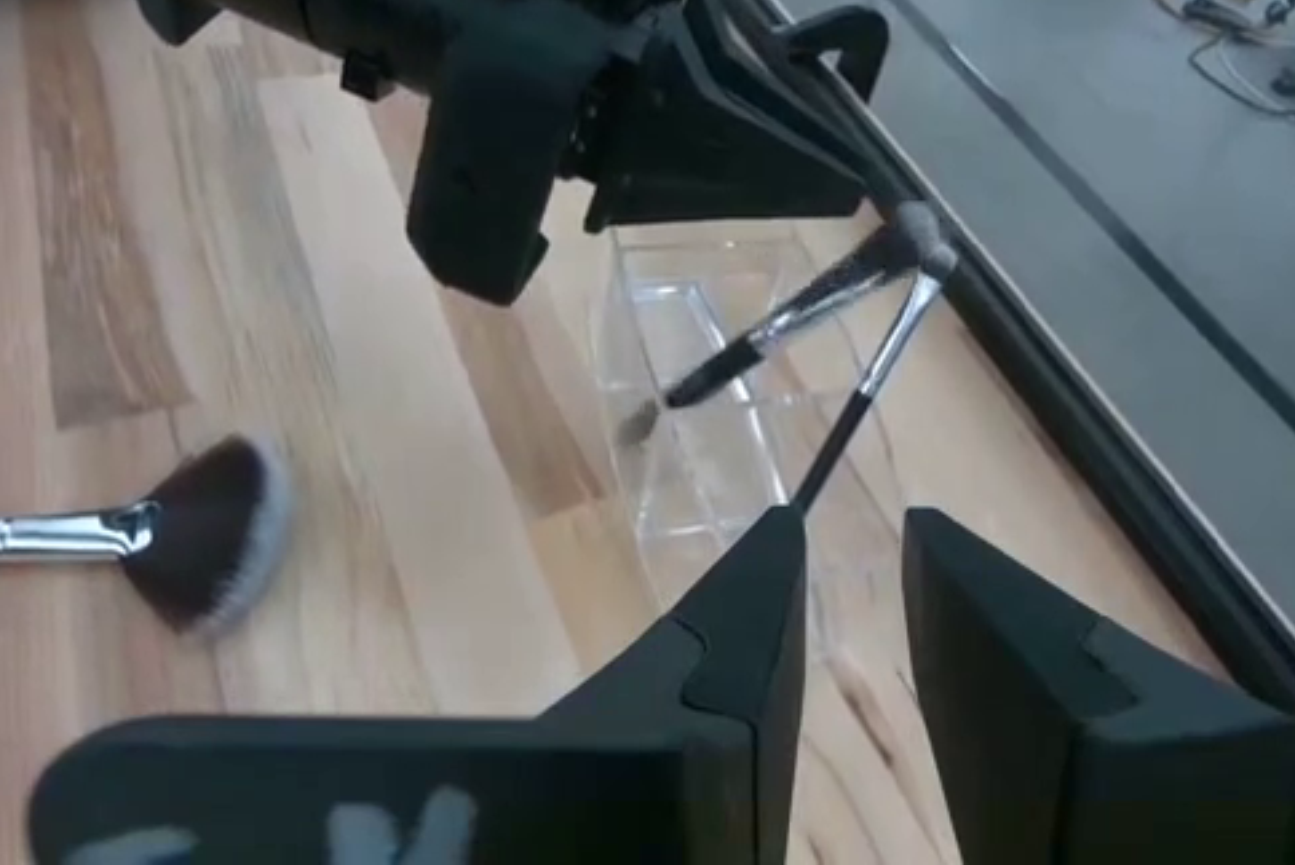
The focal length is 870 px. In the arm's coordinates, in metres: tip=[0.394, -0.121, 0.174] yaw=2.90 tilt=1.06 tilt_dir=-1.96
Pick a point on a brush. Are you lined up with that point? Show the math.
Brush: at (193, 542)
Spot straight below the gripper: (642, 850)
Error right in the image ≈ -0.145 m
Error up in the image ≈ 0.074 m
Image right, in the arm's axes = (cos(yaw), sin(yaw)) = (cos(2.90), sin(2.90)) = (-0.971, 0.239)
Image up, in the arm's axes = (-sin(yaw), cos(yaw)) = (-0.239, -0.971)
Move = error right × image right + error up × image up = -0.145 × (-0.971, 0.239) + 0.074 × (-0.239, -0.971) = (0.123, -0.107) m
New position = tip + move = (0.394, -0.121) + (0.123, -0.107) = (0.517, -0.228) m
Distance to move = √(0.123² + (-0.107)²) = 0.163 m
Lined up (within 0.02 m)? 0.163 ≥ 0.02, so no
